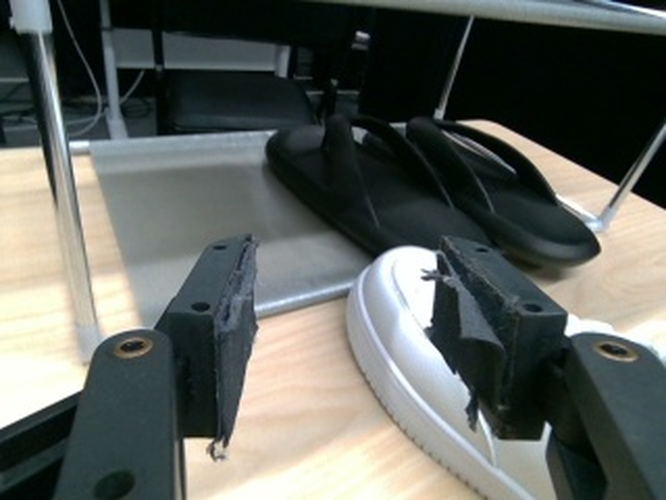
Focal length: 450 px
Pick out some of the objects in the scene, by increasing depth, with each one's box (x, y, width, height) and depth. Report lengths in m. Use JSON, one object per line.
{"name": "black flip-flop", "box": [266, 115, 225, 141], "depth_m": 0.365}
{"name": "black flip-flop", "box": [406, 117, 193, 150], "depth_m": 0.441}
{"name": "black chair", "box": [152, 0, 204, 133], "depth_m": 1.141}

